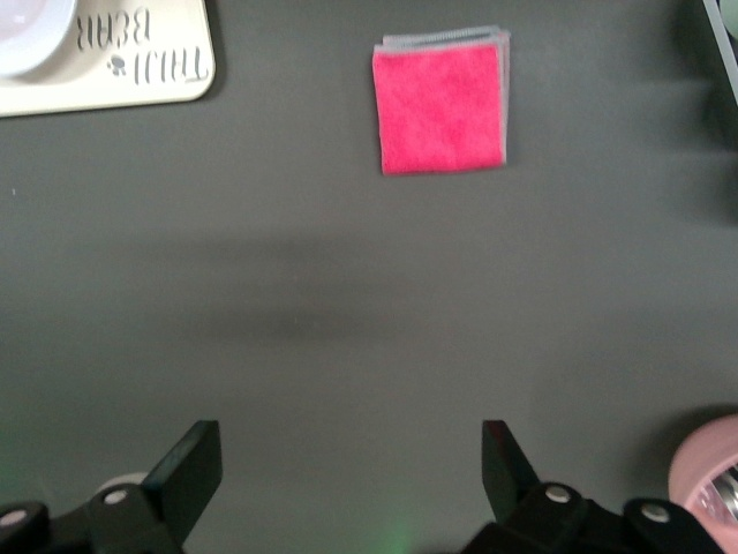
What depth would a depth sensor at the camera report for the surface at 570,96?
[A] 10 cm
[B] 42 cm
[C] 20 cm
[B]

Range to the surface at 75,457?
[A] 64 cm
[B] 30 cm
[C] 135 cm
[A]

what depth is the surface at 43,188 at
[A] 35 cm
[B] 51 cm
[B]

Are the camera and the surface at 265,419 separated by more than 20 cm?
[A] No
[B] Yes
[B]

